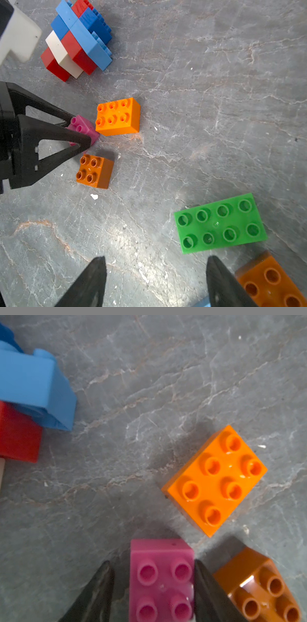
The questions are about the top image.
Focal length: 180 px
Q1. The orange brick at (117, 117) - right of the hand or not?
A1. no

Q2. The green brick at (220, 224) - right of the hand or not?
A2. yes

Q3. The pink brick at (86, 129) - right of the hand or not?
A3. no

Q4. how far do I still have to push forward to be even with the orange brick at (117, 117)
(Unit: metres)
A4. 0.139 m

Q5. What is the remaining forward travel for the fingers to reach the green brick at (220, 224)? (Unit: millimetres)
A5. 43 mm

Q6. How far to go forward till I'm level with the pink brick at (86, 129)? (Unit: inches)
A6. 6.1 in

